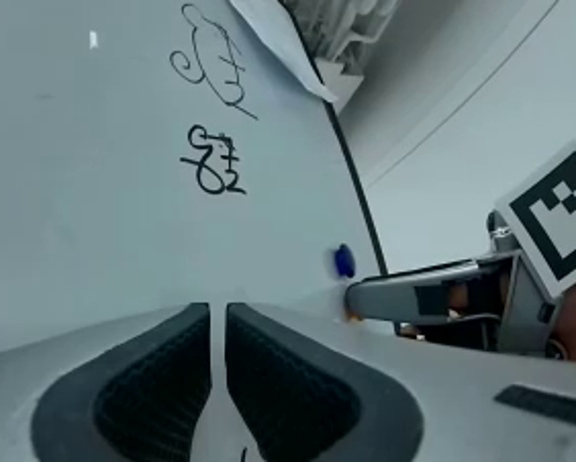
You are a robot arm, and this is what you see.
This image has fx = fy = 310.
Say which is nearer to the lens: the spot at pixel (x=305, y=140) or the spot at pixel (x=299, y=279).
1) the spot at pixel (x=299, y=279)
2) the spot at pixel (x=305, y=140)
1)
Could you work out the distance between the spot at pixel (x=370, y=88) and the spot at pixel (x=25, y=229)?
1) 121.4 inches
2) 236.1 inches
1)
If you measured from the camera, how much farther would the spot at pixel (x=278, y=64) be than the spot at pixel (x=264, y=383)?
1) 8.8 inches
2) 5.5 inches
1)
